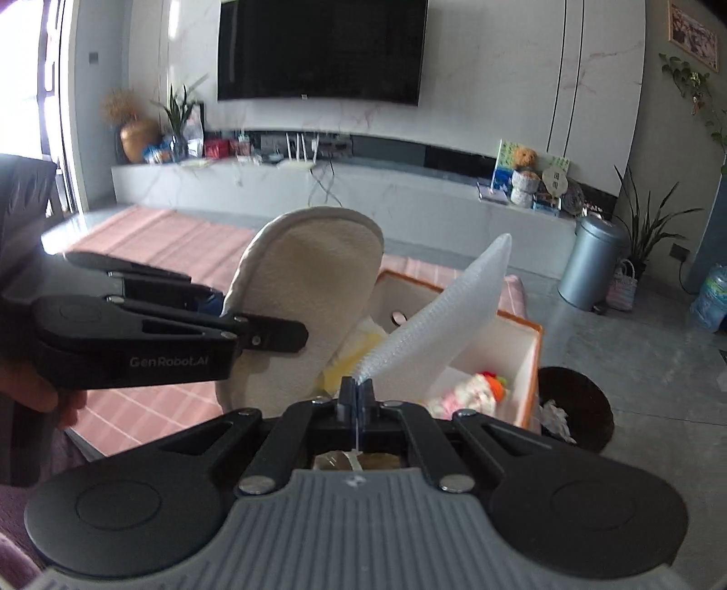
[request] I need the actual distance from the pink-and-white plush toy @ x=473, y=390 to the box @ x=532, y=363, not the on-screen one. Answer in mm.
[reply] 68
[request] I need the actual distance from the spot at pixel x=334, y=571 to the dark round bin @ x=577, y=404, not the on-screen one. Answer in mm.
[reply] 845
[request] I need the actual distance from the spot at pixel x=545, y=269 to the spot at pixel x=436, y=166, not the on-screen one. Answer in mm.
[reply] 786
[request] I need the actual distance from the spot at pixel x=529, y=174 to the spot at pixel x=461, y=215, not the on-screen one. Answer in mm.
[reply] 411
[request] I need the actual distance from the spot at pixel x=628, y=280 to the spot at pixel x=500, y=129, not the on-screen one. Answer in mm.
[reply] 992
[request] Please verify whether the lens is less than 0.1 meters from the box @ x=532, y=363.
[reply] No
